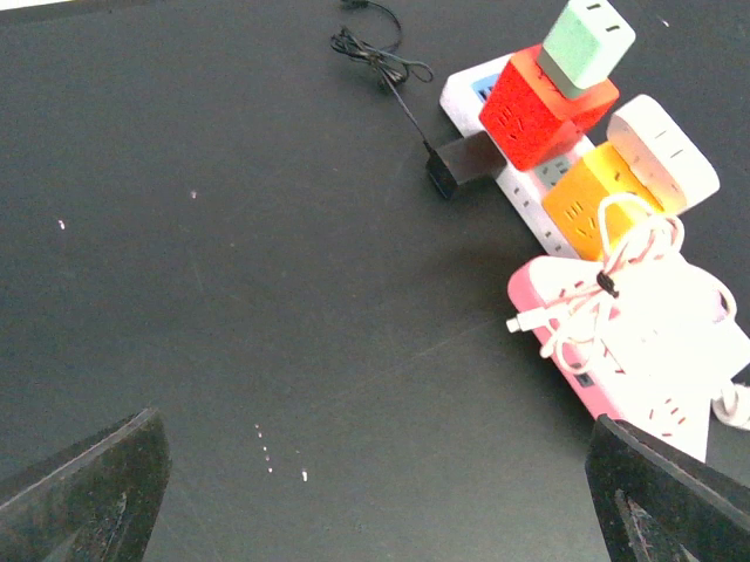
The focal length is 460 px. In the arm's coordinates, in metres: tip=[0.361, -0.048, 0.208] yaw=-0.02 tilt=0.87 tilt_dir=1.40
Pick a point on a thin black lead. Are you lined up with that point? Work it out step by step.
Thin black lead: at (376, 53)
Where the gripper would land, going straight down: (325, 469)
Gap right in the image: about 0.026 m
Gap up in the image: about 0.325 m
Image right, in the arm's axes = (cos(yaw), sin(yaw)) = (cos(-0.02), sin(-0.02)) = (1.000, -0.020)
Image up, in the arm's axes = (-sin(yaw), cos(yaw)) = (0.020, 1.000)
Move = gap right * image right + gap up * image up = 0.026 * (1.000, -0.020) + 0.325 * (0.020, 1.000) = (0.033, 0.324) m
New position = tip + move = (0.361, -0.048) + (0.033, 0.324) = (0.394, 0.276) m
Length of the move = sqrt(0.033^2 + 0.324^2) = 0.326 m
Lined up (within 0.02 m)? 0.326 >= 0.02, so no
